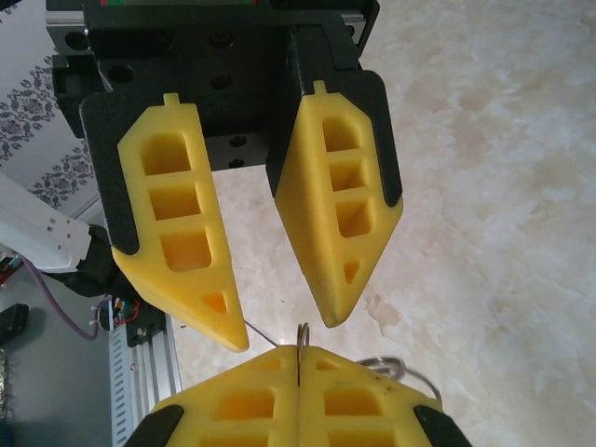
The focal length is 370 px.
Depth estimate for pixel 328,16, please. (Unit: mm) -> 110 mm
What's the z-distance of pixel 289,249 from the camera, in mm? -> 481 mm
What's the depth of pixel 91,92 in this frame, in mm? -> 116 mm
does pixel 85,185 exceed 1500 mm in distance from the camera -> no
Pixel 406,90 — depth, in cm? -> 49.6 cm
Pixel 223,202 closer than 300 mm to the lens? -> no
